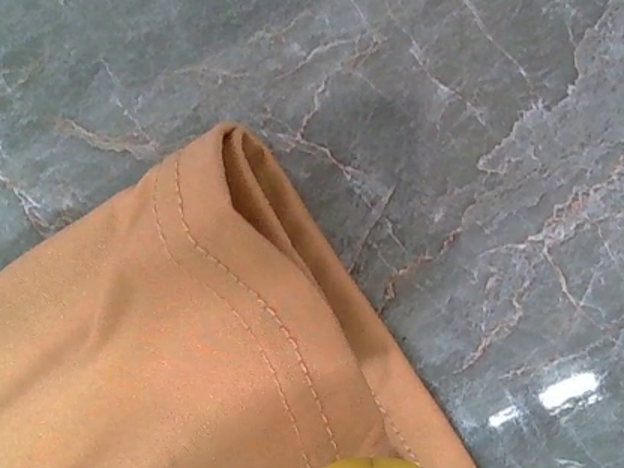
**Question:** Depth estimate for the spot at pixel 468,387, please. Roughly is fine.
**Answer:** 14 centimeters

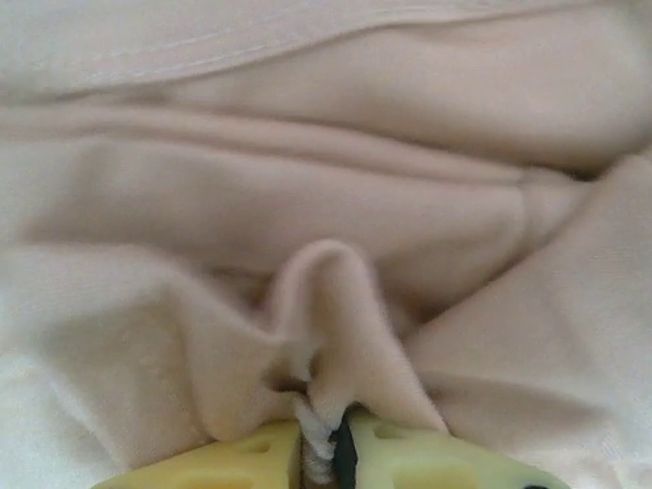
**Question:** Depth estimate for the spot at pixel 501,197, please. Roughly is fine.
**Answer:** 9 centimeters

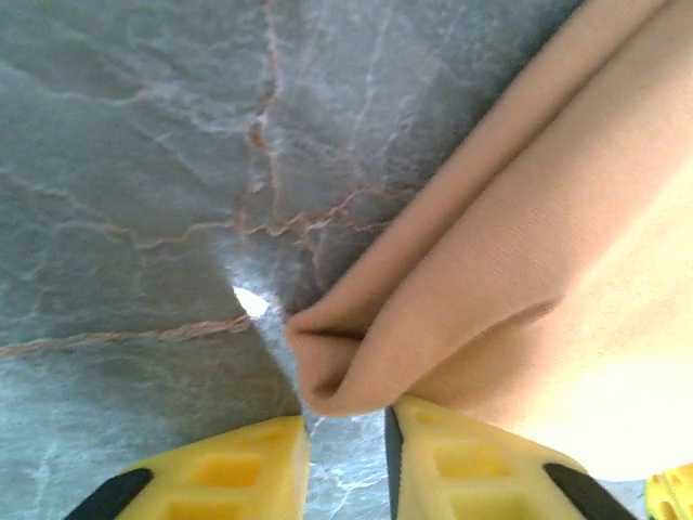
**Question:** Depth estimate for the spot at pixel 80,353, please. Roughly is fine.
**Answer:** 6 centimeters

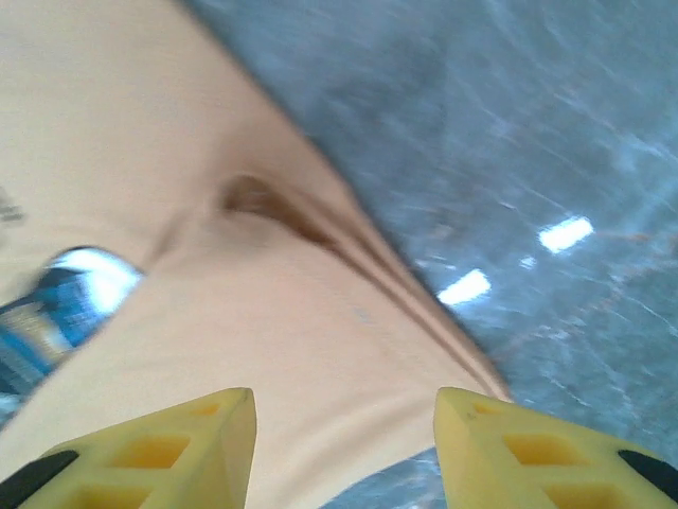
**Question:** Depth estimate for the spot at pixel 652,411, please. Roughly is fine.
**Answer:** 14 centimeters

